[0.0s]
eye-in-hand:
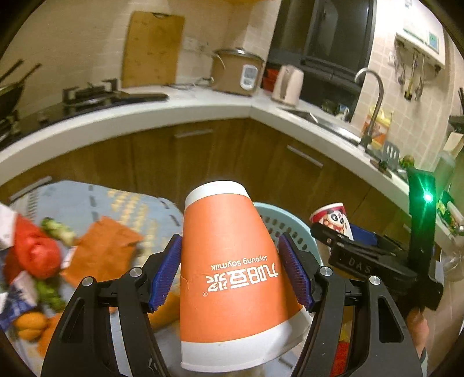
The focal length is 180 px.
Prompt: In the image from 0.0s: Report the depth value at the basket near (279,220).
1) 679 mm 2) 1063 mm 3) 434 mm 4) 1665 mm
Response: 3)

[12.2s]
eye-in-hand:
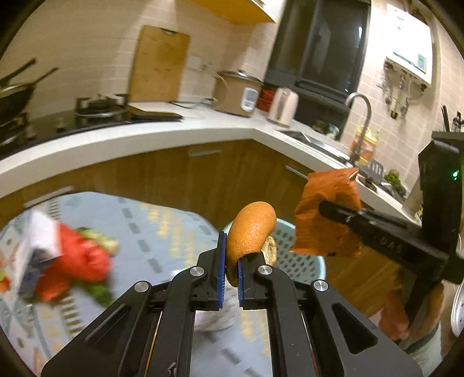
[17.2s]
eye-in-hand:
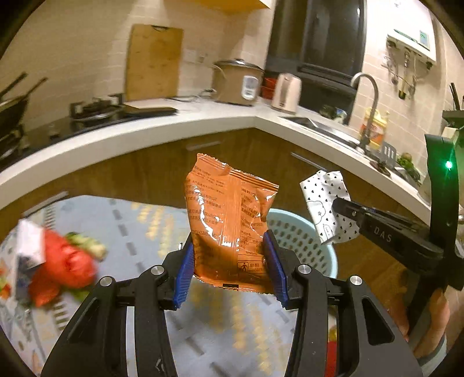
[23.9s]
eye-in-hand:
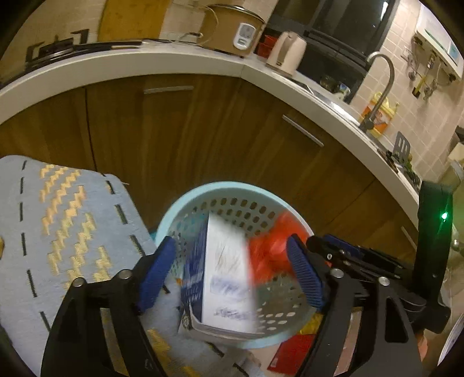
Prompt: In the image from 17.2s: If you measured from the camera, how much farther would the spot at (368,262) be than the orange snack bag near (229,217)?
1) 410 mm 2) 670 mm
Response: 1)

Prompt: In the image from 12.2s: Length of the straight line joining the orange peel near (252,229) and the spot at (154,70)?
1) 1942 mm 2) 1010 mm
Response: 2)

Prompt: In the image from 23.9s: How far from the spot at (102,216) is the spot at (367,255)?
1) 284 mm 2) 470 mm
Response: 1)

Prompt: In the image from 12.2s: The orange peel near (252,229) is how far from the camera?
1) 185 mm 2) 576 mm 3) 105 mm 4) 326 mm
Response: 3)

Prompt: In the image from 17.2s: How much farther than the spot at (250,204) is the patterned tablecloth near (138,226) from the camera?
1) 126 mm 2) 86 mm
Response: 1)

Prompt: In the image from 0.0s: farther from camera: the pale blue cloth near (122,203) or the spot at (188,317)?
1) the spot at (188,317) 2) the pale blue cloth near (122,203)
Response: 2)

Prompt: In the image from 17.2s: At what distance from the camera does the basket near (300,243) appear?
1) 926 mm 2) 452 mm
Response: 2)

